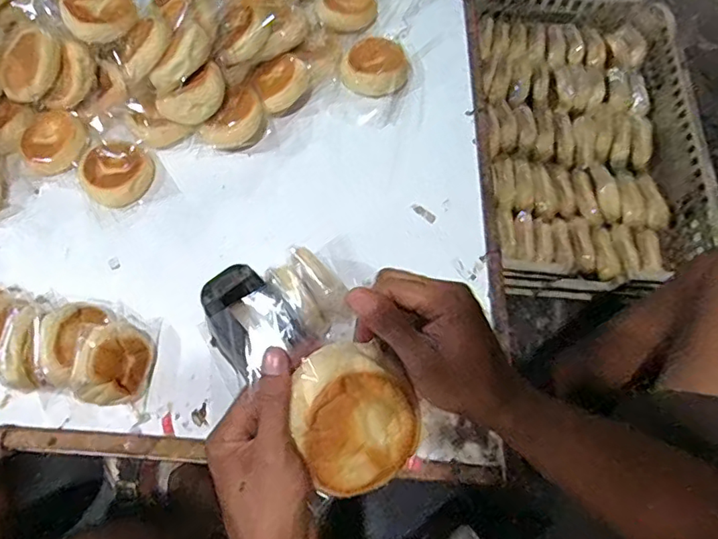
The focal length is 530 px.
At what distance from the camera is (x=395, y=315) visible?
0.364 m

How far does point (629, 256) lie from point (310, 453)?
794mm

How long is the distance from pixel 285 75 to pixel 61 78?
0.317 metres

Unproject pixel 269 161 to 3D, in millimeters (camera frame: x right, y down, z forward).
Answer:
(-129, -155, 747)

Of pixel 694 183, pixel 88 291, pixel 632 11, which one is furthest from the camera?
pixel 632 11

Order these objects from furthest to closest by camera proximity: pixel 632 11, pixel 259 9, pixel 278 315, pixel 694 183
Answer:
pixel 632 11
pixel 694 183
pixel 259 9
pixel 278 315

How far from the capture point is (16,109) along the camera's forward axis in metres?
0.712

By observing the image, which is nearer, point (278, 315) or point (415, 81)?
point (278, 315)

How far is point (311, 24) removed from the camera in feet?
2.663

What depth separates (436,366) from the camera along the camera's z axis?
0.359m

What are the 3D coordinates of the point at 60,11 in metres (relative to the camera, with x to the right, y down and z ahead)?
(-0.418, -0.362, 0.690)

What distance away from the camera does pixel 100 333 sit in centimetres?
56.4

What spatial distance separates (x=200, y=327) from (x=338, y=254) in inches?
7.96

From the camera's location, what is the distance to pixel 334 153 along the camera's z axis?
766 millimetres

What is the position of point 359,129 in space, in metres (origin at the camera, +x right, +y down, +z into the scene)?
(-0.003, -0.205, 0.777)

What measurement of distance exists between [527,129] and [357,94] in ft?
1.385

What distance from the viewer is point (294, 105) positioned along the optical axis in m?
0.773

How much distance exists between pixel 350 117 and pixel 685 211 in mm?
637

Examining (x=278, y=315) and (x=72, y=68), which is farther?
(x=72, y=68)

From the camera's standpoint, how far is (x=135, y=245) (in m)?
0.688

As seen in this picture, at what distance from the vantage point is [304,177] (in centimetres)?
75.0

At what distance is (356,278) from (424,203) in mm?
147
